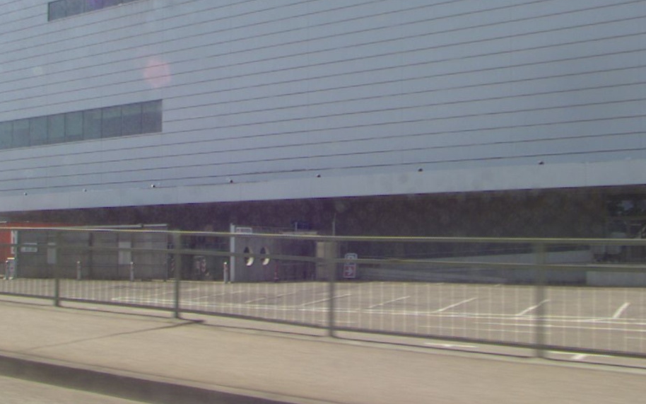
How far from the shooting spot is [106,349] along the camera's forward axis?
7374 mm

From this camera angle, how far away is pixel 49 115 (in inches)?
2307

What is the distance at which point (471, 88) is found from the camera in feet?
139

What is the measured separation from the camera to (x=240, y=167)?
163 feet

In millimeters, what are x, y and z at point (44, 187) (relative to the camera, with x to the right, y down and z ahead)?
(-24046, -1173, 58421)

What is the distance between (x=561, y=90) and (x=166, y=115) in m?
28.3

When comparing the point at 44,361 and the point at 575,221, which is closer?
the point at 44,361

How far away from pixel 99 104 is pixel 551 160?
35.4 meters

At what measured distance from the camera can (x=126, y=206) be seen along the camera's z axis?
48.3m

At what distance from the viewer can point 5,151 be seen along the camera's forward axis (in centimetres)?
6082

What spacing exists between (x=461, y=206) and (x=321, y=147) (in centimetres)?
1008

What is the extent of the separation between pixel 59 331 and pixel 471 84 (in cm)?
3708

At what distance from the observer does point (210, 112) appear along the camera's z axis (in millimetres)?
51007

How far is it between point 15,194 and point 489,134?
136 feet

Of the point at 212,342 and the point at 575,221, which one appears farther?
the point at 575,221

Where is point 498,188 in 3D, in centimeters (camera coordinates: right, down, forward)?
(900, -62, 3649)

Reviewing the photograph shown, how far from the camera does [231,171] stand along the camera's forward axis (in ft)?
163

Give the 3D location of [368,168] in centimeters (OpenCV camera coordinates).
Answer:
(287, -203, 4513)

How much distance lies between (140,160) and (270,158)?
11.9 metres

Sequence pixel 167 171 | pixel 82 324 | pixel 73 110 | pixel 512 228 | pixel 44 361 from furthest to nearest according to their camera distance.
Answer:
1. pixel 73 110
2. pixel 167 171
3. pixel 512 228
4. pixel 82 324
5. pixel 44 361

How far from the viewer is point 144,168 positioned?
5349 centimetres

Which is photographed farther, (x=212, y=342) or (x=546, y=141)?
(x=546, y=141)

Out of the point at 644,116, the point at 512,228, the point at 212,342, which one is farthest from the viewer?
the point at 512,228
